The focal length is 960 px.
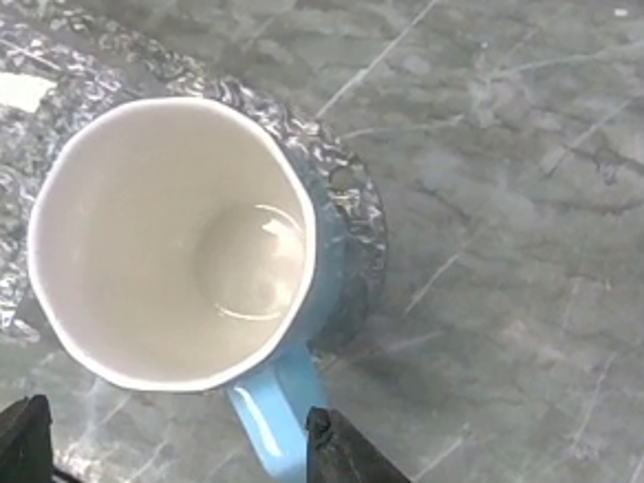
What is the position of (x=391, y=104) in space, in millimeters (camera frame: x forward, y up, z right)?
(374, 52, 25)

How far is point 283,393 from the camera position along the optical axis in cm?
26.5

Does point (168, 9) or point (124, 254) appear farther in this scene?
point (168, 9)

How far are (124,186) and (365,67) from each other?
0.408 ft

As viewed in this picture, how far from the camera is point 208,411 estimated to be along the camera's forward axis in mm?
372

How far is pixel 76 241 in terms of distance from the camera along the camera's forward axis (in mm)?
280

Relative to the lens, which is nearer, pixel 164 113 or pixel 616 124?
pixel 164 113

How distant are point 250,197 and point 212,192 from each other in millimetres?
19

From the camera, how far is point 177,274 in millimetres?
350

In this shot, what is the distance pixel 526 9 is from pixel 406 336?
12.8cm

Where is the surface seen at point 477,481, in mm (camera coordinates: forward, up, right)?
(356, -88, 56)

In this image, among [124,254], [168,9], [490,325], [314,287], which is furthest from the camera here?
[168,9]

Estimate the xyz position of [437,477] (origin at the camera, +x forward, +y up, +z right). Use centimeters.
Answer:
(35.8, -8.8, 4.2)

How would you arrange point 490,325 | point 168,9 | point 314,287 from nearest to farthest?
point 314,287
point 490,325
point 168,9

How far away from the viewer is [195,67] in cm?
38.6

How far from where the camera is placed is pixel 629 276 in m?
0.36

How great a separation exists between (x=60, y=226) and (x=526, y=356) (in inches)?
7.02

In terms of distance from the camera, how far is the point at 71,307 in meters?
0.27

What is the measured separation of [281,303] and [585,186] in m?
0.12

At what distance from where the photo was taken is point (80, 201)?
27.7cm

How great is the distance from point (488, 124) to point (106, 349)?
0.568ft

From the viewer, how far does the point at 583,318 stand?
35.6 centimetres

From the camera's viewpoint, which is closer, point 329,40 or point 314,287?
point 314,287
